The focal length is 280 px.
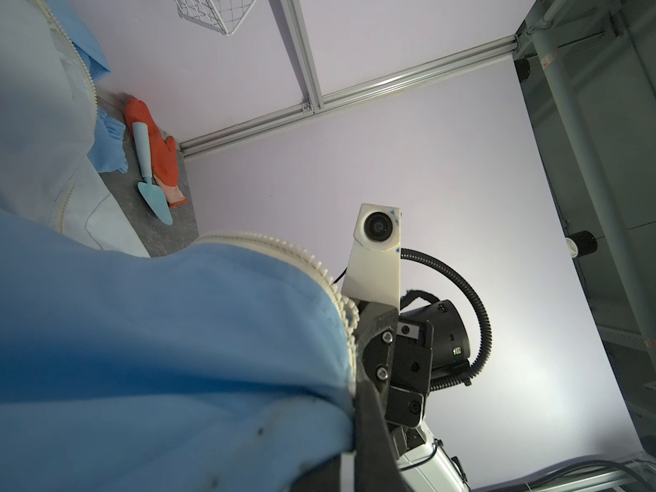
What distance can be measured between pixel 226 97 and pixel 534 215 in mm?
822

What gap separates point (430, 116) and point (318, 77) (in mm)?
313

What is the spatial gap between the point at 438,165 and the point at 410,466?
2.104 ft

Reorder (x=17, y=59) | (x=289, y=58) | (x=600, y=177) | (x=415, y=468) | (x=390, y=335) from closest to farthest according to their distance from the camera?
1. (x=390, y=335)
2. (x=17, y=59)
3. (x=415, y=468)
4. (x=289, y=58)
5. (x=600, y=177)

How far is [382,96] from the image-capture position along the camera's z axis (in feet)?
2.44

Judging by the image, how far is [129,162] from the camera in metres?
0.54

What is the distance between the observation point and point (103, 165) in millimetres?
451

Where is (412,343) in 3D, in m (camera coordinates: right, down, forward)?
(0.057, 0.061, 0.183)

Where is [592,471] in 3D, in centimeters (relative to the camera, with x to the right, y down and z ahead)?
(61.5, 49.0, 61.6)

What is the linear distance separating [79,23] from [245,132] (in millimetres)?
396

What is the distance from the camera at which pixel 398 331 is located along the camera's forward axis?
18.6cm

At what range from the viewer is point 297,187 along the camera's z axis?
76.6 centimetres

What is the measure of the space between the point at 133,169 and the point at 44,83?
0.33 meters

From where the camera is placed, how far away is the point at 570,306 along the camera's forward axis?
680 mm

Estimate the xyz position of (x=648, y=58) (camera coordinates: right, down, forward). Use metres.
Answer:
(2.262, -1.237, 1.816)

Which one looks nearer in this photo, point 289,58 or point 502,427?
point 289,58

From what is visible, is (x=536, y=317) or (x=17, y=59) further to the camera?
(x=536, y=317)

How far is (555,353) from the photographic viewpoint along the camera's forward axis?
677 mm

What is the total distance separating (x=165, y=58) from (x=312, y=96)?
31.5 cm

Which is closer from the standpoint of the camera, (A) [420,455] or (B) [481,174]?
(A) [420,455]

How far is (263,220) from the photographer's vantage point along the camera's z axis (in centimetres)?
77.3

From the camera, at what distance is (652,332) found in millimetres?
1640

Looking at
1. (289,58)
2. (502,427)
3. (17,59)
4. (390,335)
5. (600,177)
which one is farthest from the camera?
(600,177)
